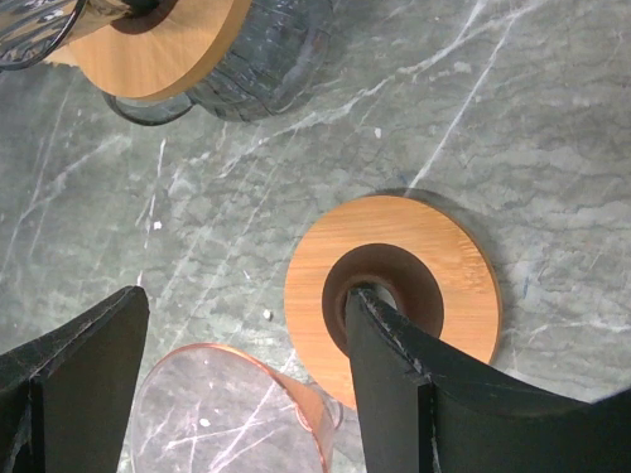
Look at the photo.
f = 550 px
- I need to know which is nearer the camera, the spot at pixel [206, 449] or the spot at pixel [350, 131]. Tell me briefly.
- The spot at pixel [350, 131] sits closer.
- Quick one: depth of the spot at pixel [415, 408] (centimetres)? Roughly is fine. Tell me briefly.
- The spot at pixel [415, 408] sits about 8 centimeters away.
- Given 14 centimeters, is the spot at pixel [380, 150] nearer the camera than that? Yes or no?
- No.
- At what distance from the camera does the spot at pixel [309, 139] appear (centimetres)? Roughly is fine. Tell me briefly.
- It's 33 centimeters away.
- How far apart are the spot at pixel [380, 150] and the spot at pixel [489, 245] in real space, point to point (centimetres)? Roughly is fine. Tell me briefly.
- About 8 centimeters.
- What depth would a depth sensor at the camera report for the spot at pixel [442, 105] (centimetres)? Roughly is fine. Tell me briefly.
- Looks like 29 centimeters.
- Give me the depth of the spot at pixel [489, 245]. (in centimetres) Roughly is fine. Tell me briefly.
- That's 28 centimeters.
